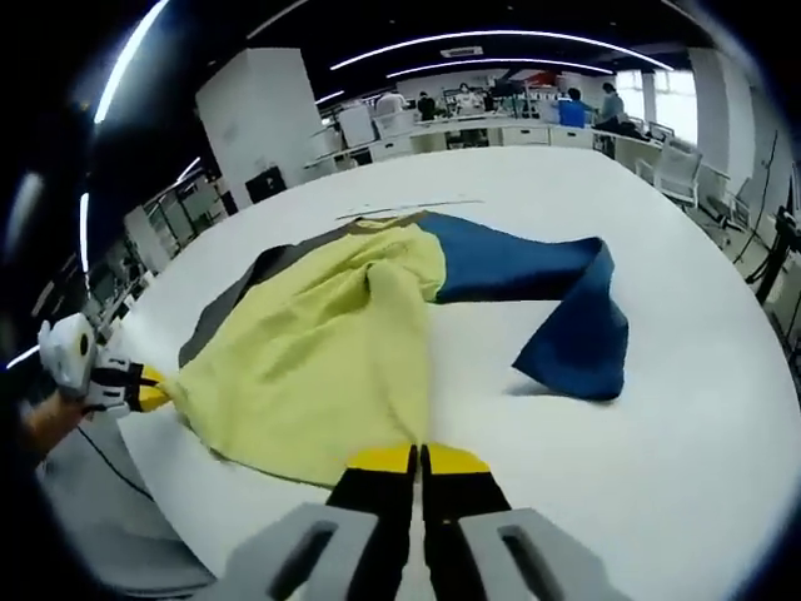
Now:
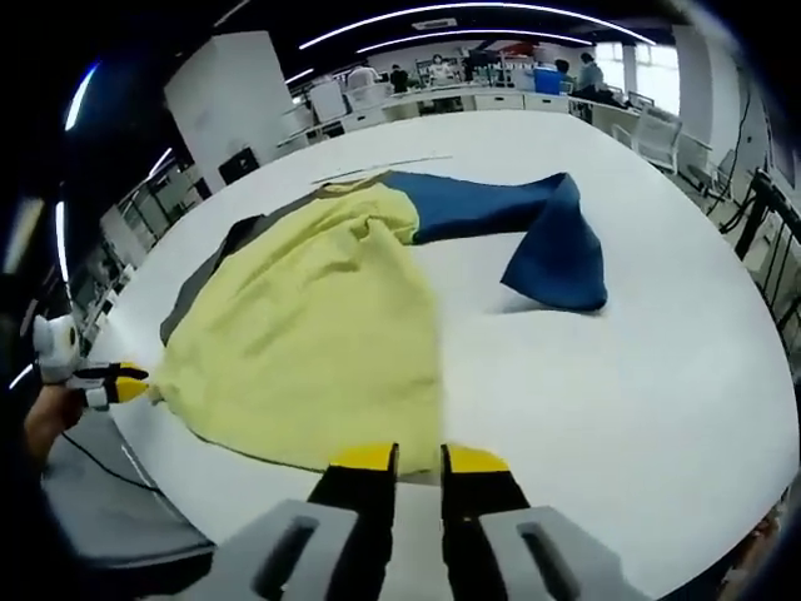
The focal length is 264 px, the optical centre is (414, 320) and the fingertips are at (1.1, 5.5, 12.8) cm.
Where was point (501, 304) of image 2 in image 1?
[513, 387]
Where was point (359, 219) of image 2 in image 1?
[387, 263]
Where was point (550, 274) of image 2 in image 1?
[567, 360]
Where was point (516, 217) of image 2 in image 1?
[544, 284]
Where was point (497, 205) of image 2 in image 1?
[527, 269]
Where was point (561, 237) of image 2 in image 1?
[585, 319]
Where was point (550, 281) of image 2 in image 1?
[566, 366]
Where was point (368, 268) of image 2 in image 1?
[387, 317]
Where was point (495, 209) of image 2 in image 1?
[524, 273]
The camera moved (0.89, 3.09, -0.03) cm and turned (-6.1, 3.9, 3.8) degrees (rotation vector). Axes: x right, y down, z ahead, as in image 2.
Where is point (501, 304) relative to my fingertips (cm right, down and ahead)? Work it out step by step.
Match in image 1: (513, 387)
Lens distortion: too large to triangulate
Depth by eye: about 17.6 cm
Right of the camera: about 6.0 cm
Down from the camera: about -1.1 cm
Offset = (right, down, depth) - fingertips = (6.0, -1.1, 17.6) - (1.1, 5.5, 12.8) = (4.9, -6.6, 4.8) cm
Would closing now pinch that exact spot? no
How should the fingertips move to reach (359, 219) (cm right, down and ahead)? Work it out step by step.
Match in image 1: (387, 263)
Lens distortion: too large to triangulate
Depth by eye: about 27.3 cm
Right of the camera: about -6.1 cm
Down from the camera: about -11.2 cm
Offset = (right, down, depth) - fingertips = (-6.1, -11.2, 27.3) - (1.1, 5.5, 12.8) = (-7.2, -16.7, 14.5) cm
Would closing now pinch that exact spot? no
